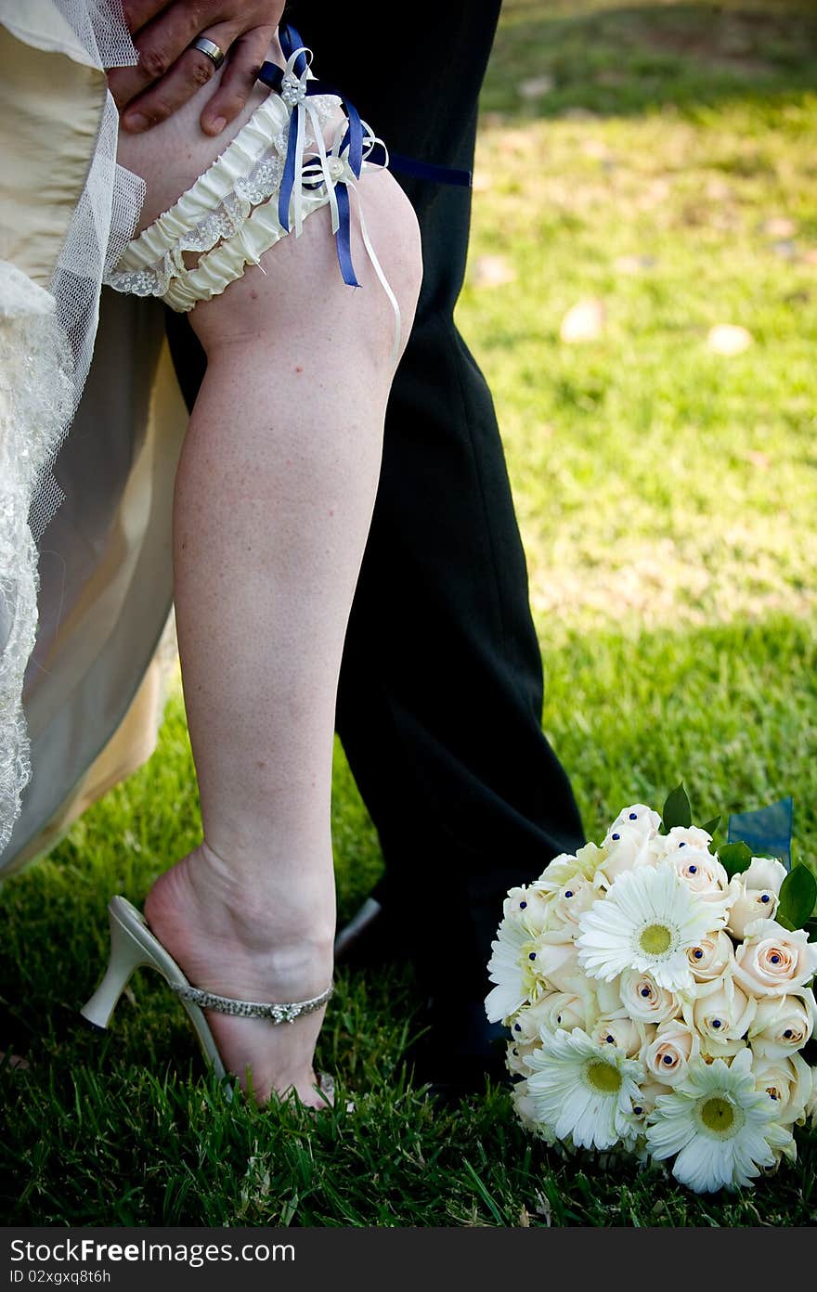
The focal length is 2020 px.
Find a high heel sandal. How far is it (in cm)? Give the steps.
Position in the image: (191, 998)
Endpoints: (111, 953), (333, 1083)
Span in pixels = √((333 − 111)² + (1083 − 953)²) = 257 px
True span ≈ 16.1 cm
Distance = focal length × true span / span in pixels = 2020 × 16.1 / 257 = 126.5 cm
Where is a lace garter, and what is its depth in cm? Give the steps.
Position in the image: (252, 200)
Endpoints: (136, 295), (345, 122)
Span in pixels = √((345 − 136)² + (295 − 122)²) = 271 px
True span ≈ 15.4 cm
Distance = focal length × true span / span in pixels = 2020 × 15.4 / 271 = 114.8 cm
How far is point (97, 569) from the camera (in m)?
1.414
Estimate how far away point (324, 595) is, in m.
1.176
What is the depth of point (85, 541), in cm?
138.5
